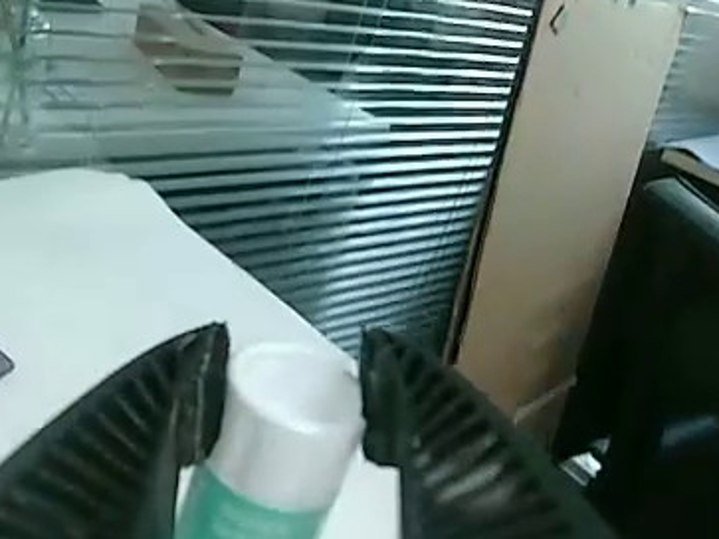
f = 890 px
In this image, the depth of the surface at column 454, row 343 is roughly 115.7 centimeters.
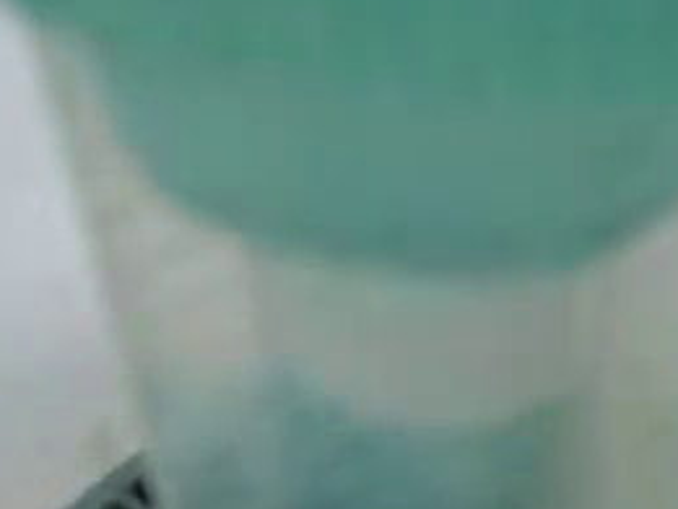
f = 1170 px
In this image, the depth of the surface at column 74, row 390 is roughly 28.0 centimeters.
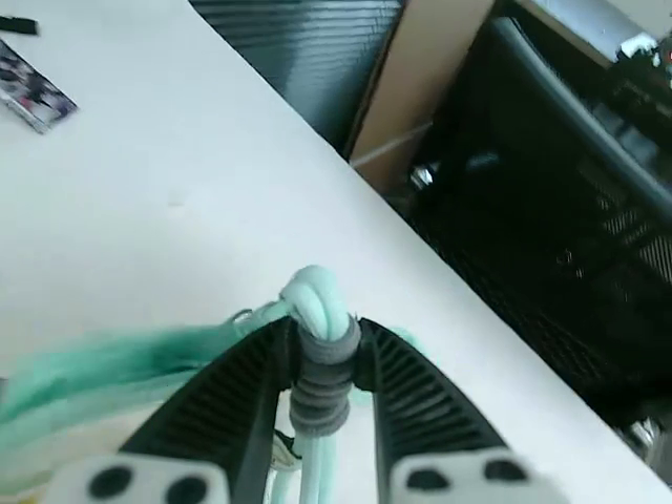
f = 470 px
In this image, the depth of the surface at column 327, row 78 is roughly 105.0 centimeters.
